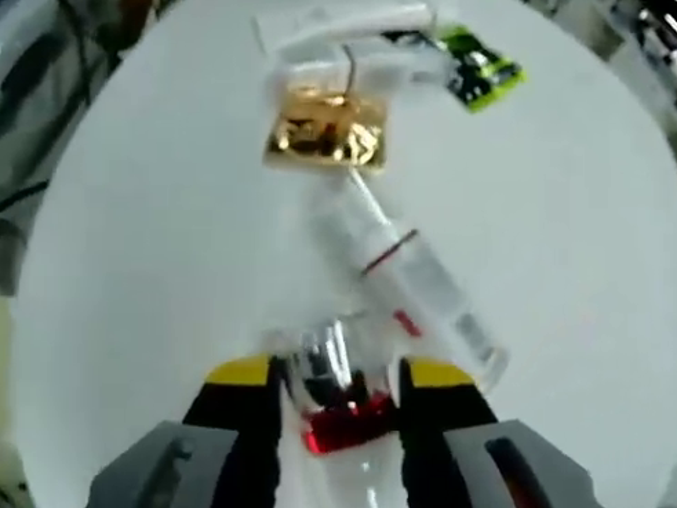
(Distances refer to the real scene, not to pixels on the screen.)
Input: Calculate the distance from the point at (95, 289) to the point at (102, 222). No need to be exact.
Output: 41 mm
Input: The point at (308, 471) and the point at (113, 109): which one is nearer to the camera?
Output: the point at (308, 471)
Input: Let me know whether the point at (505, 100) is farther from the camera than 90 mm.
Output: yes
